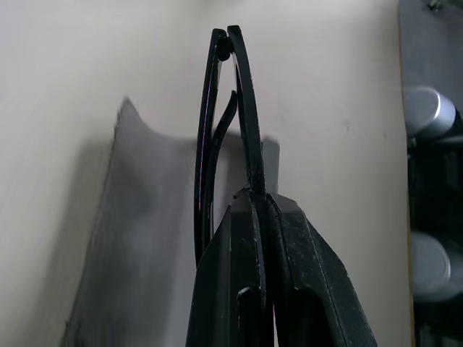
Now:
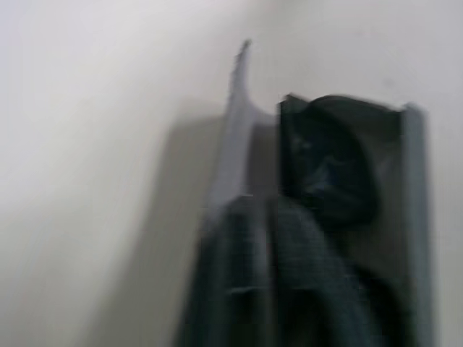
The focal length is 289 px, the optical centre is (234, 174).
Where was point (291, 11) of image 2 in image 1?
[198, 37]
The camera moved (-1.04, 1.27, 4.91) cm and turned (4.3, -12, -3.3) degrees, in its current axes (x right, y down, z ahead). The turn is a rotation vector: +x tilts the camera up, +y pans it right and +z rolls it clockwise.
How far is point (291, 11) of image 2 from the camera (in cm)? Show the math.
Match in image 1: (198, 37)
Lens distortion: small
With the camera's turn undone = (198, 37) rotated by (-4.3, 12, 3.3) degrees = (266, 63)
Parallax in y = 63 - 11 = 52 px
Pixels from centre = 63 - 174 = -111 px
Depth = (focal length × move down - pixels from centre × move ahead) / parallax = (289 × 1.27 - (-111) × 4.91) / 52 = (367.03 - (-545.01)) / 52 = 912.04 / 52 = 17.5 cm
